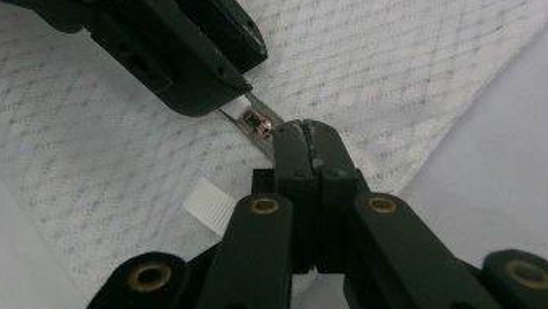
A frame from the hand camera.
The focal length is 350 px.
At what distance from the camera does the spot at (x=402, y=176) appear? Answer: 107 mm
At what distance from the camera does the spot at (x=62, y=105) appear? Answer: 133 mm
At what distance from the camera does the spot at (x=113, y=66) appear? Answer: 135 mm
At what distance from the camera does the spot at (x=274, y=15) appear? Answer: 132 mm
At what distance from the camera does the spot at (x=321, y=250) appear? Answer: 76 mm
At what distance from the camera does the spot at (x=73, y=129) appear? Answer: 130 mm
